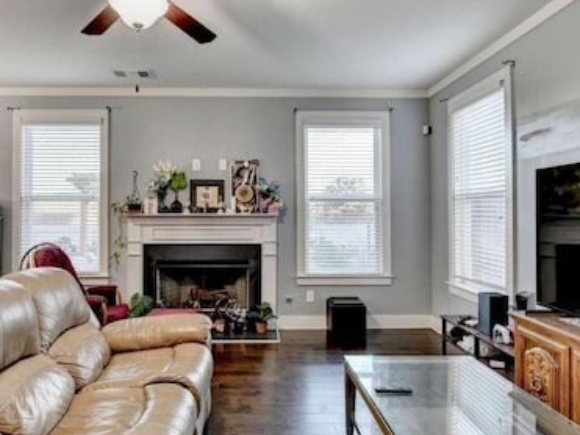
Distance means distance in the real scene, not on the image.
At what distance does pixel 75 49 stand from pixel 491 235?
3876 millimetres

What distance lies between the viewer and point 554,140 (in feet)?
10.3

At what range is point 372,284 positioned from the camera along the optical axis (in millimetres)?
5150

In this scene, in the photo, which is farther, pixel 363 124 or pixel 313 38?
pixel 363 124

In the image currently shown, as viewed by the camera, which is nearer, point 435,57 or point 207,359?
point 207,359

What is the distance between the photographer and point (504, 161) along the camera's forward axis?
12.4 feet

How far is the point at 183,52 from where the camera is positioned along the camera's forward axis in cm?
383

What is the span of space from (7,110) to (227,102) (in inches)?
95.7

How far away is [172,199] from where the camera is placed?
16.1ft

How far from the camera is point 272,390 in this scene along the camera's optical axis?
335 centimetres

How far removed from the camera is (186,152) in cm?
496

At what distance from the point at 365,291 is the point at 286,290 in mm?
878

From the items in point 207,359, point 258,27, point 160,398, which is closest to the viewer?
point 160,398

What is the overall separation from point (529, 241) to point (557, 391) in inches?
51.8

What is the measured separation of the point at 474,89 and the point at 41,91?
174 inches

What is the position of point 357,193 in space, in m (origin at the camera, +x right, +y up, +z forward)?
(0.74, 0.28, 5.16)

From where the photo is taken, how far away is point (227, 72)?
4.40 m

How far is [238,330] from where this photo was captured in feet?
15.6

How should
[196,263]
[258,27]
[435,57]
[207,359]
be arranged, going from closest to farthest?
[207,359] → [258,27] → [435,57] → [196,263]

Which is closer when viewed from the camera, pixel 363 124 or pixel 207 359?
pixel 207 359

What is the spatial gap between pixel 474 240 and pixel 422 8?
217 centimetres

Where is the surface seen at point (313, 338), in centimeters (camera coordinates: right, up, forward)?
(23, -124, 472)

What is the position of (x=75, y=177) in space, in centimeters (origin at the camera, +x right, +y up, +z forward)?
(-238, 44, 486)
